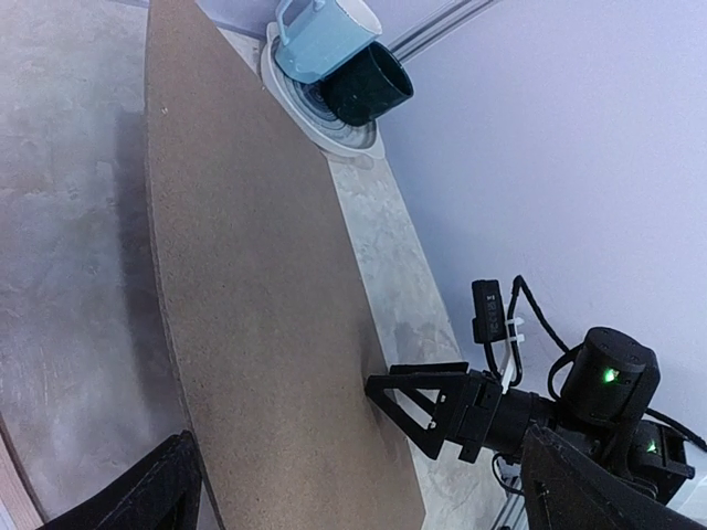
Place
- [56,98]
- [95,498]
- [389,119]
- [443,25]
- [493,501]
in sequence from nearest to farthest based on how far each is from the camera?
1. [95,498]
2. [56,98]
3. [493,501]
4. [443,25]
5. [389,119]

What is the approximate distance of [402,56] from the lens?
0.59 metres

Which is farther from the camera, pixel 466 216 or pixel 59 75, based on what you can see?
pixel 466 216

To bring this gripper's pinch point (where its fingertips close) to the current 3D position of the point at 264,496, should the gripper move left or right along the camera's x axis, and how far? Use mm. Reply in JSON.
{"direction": "left", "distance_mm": 35}

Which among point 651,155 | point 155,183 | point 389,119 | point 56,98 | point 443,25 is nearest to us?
point 155,183

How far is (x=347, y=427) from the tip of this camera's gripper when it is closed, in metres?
0.14

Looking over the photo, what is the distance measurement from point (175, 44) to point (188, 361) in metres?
0.16

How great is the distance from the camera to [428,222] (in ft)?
1.99

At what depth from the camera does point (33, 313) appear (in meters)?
0.17

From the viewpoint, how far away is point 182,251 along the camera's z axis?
0.13 m

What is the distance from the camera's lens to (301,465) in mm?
159

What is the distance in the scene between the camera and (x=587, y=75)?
429 millimetres

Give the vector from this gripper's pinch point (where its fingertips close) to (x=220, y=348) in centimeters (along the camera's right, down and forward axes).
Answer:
(-5.1, -2.0, 4.1)

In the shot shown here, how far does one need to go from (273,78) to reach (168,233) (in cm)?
31.5

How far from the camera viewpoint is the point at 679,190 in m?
0.37

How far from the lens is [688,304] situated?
0.38 m

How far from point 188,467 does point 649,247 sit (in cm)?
54.2

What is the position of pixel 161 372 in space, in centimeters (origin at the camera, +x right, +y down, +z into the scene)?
(-12.2, 6.7, 22.0)

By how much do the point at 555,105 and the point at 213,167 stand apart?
1.597ft

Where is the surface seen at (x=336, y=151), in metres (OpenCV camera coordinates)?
(-0.021, -0.130, 0.432)

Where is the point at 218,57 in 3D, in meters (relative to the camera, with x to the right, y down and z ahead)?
(-0.086, -0.132, 0.213)

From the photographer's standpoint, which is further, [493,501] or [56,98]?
[493,501]

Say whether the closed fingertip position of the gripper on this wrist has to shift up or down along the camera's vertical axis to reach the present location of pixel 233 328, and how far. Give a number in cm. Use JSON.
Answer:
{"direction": "up", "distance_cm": 2.6}

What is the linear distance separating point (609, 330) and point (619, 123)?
1.041ft

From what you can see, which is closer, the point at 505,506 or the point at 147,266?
the point at 147,266

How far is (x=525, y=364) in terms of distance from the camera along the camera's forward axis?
0.52 meters

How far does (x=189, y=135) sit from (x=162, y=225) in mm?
56
